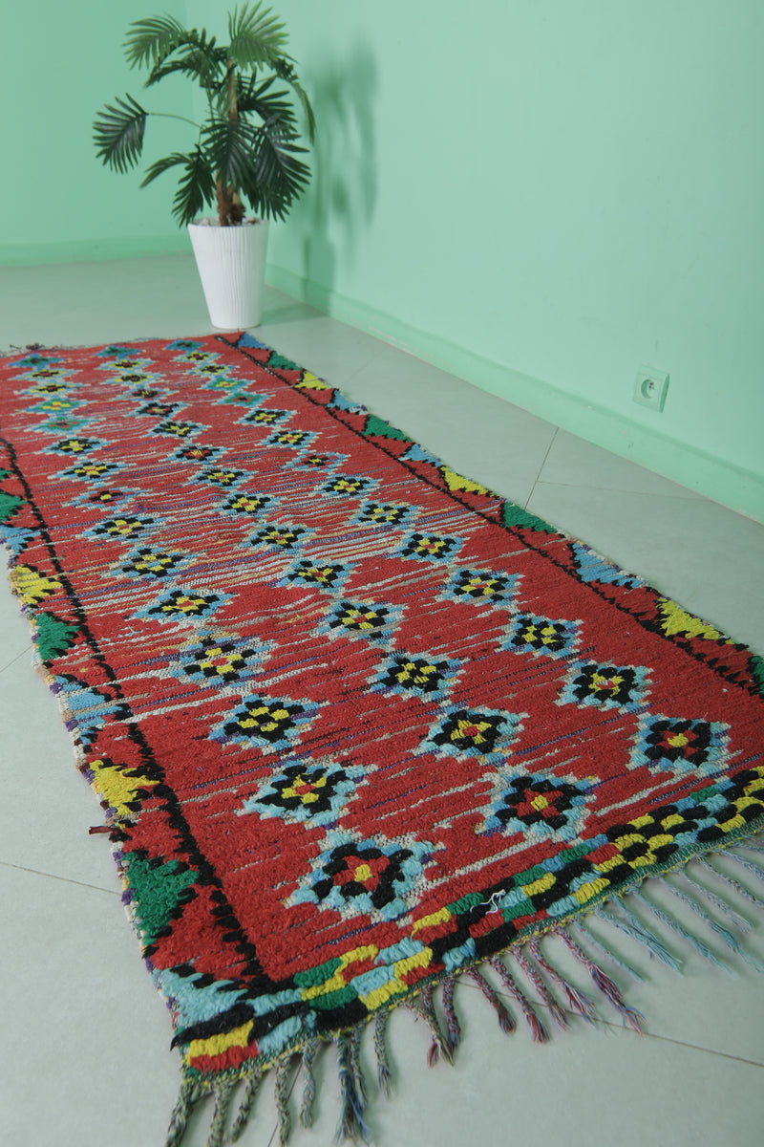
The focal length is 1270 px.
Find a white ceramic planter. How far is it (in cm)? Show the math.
Location: (231, 270)
Edges: (227, 227), (237, 329)
Size in pixels = sqrt((237 - 227)^2 + (329 - 227)^2) = 102 px
True size ≈ 29.0 cm
Distance = focal length * true size / size in pixels = 1270 * 29.0 / 102 = 361.1 cm
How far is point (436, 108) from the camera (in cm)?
315.5
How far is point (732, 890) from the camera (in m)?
1.69
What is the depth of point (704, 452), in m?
2.60
